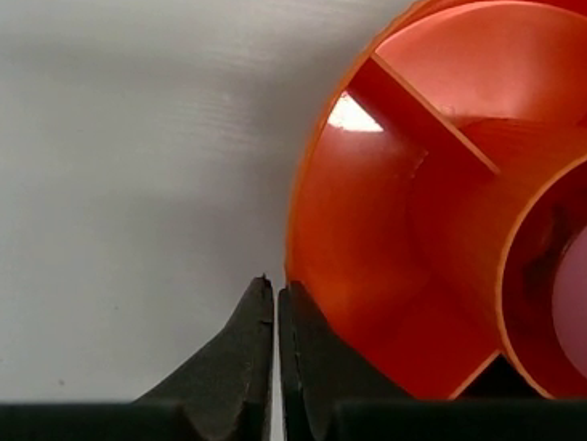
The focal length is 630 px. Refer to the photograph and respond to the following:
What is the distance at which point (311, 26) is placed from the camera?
233mm

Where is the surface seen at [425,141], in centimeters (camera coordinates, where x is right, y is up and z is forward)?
(3.7, 2.2, 17.9)

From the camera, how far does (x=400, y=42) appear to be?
0.188 metres

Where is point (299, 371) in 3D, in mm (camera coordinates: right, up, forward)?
(1, -22, 92)

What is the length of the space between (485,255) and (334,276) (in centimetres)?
6.2

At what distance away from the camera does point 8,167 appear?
0.240 meters

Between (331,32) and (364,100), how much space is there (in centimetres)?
6.4

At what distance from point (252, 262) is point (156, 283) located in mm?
39

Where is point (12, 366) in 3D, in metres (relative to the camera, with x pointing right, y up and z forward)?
(-0.114, -0.059, 0.254)

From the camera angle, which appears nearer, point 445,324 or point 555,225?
point 555,225

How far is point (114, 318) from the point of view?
252 mm

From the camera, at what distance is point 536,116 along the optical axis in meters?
0.193

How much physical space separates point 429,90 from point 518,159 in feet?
0.187

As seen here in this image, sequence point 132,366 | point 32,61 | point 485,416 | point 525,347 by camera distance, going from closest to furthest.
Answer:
point 485,416 < point 525,347 < point 32,61 < point 132,366

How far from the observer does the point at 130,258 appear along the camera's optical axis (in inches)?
9.74

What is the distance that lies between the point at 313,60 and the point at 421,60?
0.057m

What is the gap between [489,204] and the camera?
14.2 cm

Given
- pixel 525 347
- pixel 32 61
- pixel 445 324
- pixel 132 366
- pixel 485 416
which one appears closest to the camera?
pixel 485 416

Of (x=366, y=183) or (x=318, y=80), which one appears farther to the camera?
(x=318, y=80)

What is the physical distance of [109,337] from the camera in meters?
0.253

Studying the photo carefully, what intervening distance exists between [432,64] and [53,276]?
0.164m

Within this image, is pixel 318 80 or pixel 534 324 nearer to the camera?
pixel 534 324

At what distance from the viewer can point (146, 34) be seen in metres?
0.232
